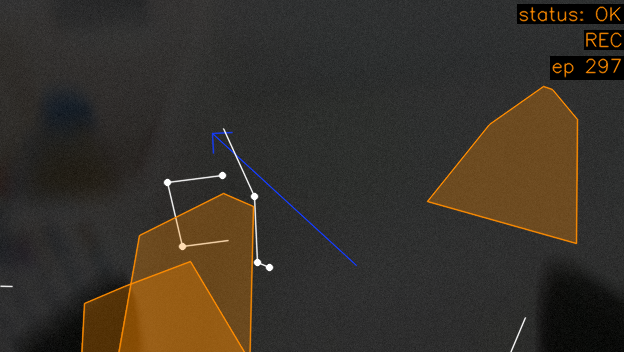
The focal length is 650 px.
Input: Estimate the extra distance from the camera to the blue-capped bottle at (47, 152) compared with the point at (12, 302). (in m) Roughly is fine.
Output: 0.16 metres.
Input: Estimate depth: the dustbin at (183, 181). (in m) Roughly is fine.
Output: 0.36 metres.
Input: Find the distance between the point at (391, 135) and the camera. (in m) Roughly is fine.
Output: 0.58 metres.
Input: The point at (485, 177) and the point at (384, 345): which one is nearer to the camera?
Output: The point at (384, 345).
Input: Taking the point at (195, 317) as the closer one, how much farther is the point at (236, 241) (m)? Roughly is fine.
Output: 0.09 metres.
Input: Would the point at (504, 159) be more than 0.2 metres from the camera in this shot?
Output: Yes.
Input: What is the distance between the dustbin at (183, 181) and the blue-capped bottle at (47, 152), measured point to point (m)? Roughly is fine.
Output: 0.15 metres.
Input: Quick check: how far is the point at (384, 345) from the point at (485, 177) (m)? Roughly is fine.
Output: 0.18 metres.
